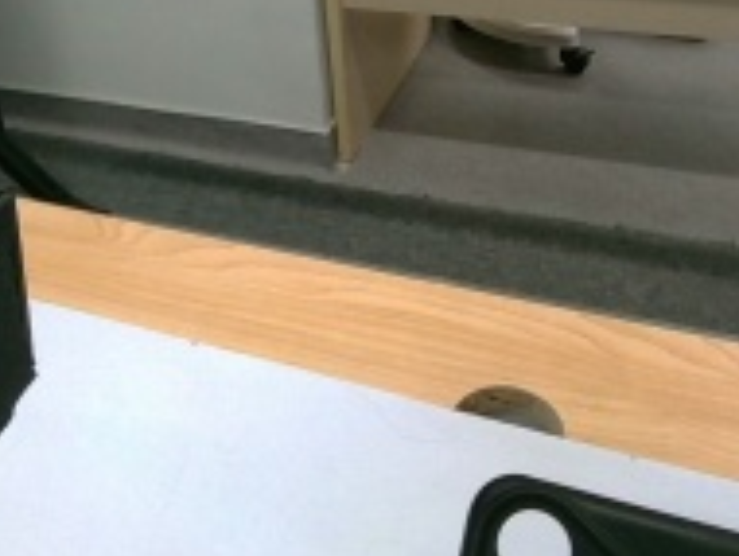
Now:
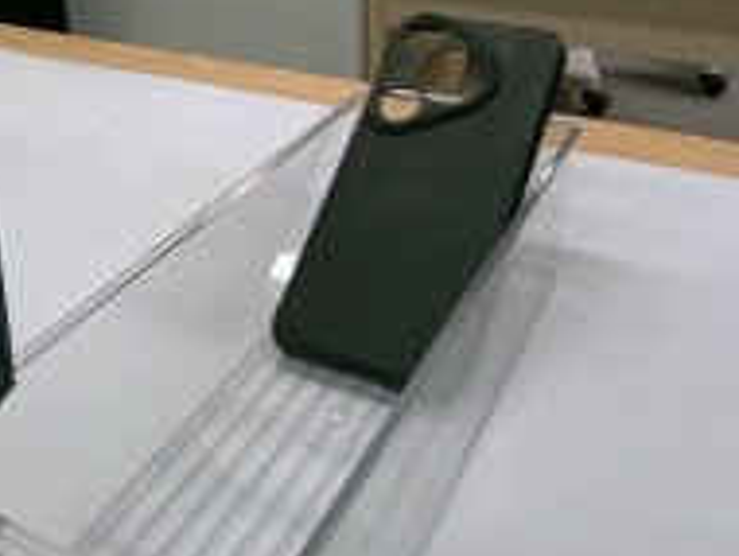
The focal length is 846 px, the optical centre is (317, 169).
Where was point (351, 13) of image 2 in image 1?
[306, 1]
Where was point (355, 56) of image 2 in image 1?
[314, 49]
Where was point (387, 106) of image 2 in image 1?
out of view
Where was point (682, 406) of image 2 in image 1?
out of view
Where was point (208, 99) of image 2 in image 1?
[152, 363]
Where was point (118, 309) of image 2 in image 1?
out of view
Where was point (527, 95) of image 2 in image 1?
out of view
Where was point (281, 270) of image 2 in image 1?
out of view
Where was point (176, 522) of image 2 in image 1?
out of view
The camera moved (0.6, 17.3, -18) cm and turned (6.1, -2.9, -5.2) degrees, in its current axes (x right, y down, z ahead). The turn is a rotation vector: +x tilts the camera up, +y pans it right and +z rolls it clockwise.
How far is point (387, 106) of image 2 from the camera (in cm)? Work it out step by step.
Same point in image 1: out of view, so can't triangulate
Depth by eye: about 36.3 cm
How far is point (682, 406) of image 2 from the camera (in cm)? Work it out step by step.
Same point in image 1: out of view, so can't triangulate
Depth by eye: about 29.8 cm
